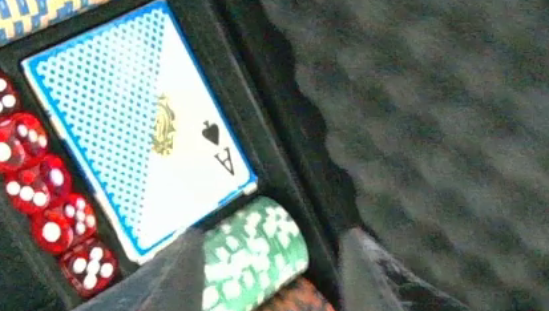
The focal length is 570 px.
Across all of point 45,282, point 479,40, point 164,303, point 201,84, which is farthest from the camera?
point 201,84

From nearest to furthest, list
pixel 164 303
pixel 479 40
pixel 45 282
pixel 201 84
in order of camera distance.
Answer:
pixel 164 303 → pixel 479 40 → pixel 45 282 → pixel 201 84

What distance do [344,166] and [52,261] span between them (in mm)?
133

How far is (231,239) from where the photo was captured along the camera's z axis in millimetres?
243

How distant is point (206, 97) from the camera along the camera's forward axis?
0.819ft

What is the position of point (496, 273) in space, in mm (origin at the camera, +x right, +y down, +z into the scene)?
(95, 51, 244)

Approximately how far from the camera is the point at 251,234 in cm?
24.5

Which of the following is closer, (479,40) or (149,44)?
(479,40)

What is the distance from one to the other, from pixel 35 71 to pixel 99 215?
0.199ft

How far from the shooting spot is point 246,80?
246 millimetres

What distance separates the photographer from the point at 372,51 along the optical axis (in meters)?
0.232

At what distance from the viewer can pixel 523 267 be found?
9.19 inches

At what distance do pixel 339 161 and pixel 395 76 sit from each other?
0.176ft

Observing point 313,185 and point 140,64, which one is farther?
point 313,185

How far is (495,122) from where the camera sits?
213 mm

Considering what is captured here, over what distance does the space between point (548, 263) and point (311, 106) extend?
0.388 feet

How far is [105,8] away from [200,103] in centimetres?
5.4

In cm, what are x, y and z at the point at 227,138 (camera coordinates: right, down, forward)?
(-2.1, -0.7, 25.5)

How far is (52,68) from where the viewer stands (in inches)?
8.54

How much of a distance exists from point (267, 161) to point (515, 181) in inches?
4.07

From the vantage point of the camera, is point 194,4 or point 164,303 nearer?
point 164,303

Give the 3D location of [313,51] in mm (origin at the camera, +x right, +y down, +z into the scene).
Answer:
(17, -45, 249)

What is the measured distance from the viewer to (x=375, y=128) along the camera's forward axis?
9.81 inches
